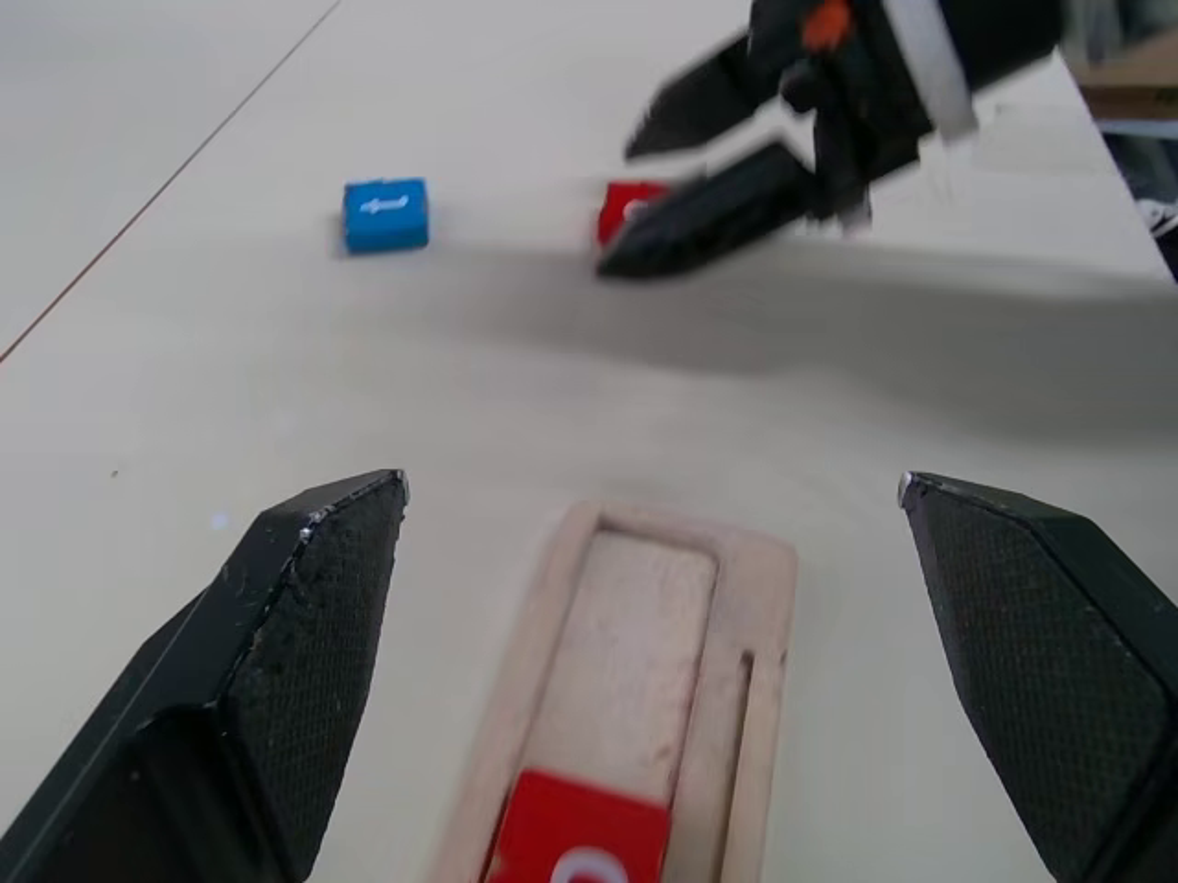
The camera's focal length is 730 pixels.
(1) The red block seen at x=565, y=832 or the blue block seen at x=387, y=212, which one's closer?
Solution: The red block
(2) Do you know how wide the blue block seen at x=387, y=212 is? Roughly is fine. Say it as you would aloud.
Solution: Three centimetres
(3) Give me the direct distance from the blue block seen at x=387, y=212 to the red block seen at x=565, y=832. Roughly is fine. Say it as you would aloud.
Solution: Twenty-one centimetres
